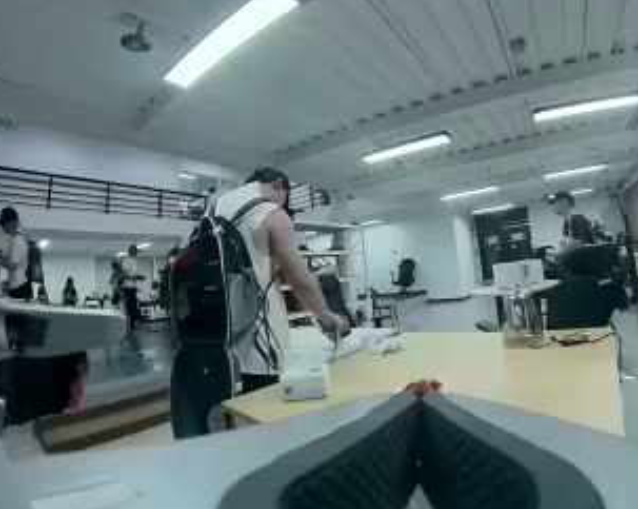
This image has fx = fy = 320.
In this image, the depth of the spot at [428, 171] is roughly 4.55 metres.
Between the spot at [468, 127] and the spot at [453, 276], the one more in the foreground is the spot at [468, 127].
The spot at [228, 57] is at a depth of 2.36 metres.
